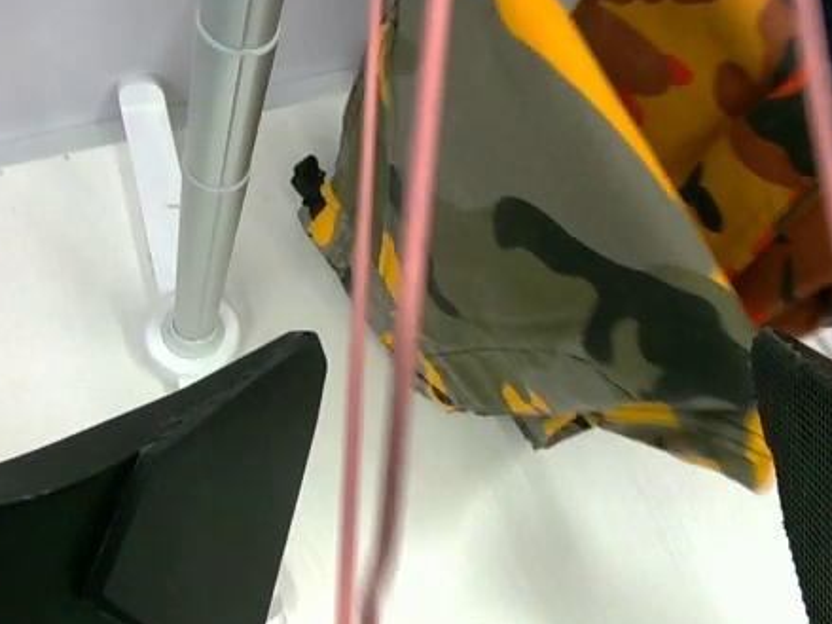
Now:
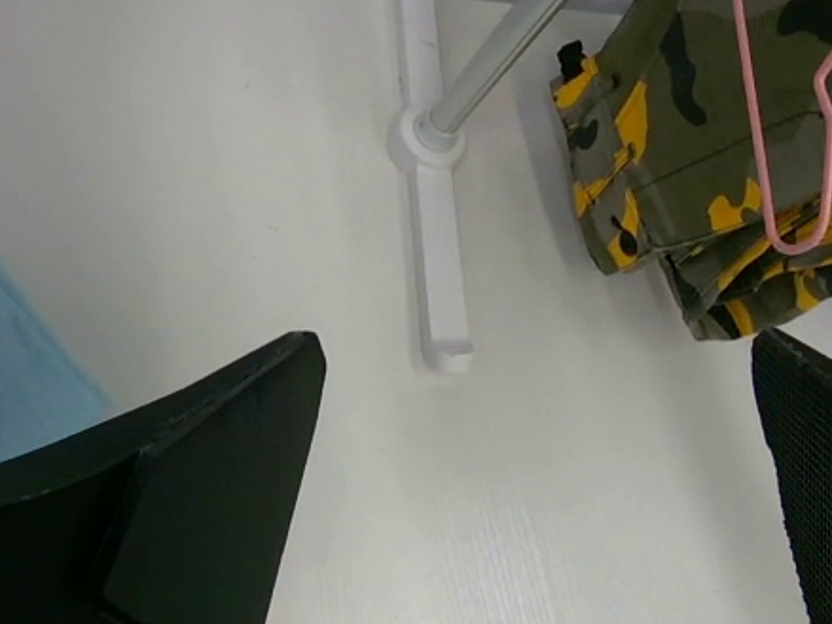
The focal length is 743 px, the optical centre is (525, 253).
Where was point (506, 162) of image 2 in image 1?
[308, 324]
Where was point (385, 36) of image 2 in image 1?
[125, 205]
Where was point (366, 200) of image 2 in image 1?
hidden
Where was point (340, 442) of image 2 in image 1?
out of view
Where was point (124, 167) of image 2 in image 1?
out of view
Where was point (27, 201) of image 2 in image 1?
out of view
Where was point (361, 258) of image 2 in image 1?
hidden
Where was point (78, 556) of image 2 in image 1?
on the gripper
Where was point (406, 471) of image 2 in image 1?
out of view
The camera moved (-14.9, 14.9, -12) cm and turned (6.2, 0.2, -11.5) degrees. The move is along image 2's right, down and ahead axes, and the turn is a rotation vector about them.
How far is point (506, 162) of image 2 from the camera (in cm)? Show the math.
Match in image 1: (308, 324)
Lens distortion: small
With the camera's turn undone = (308, 324) rotated by (-6.2, -0.2, 11.5) degrees = (284, 360)
Shift in x = 284 - 506 = -222 px
Pixels from centre = 284 - 525 = -241 px
Depth = (focal length · move right - pixels from centre · move ahead) / shift = (743 · (-14.9) - (-241) · (-12)) / (-222) = (-11070.7 - 2892) / (-222) = -13962.7 / (-222) = 62.9 cm
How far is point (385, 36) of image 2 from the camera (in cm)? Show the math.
Match in image 1: (125, 205)
Lens distortion: small
With the camera's turn undone = (125, 205) rotated by (-6.2, -0.2, 11.5) degrees = (134, 206)
Shift in x = 134 - 385 = -251 px
Pixels from centre = 134 - 525 = -391 px
Depth = (focal length · move right - pixels from centre · move ahead) / shift = (743 · (-14.9) - (-391) · (-12)) / (-251) = (-11070.7 - 4692) / (-251) = -15762.7 / (-251) = 62.8 cm
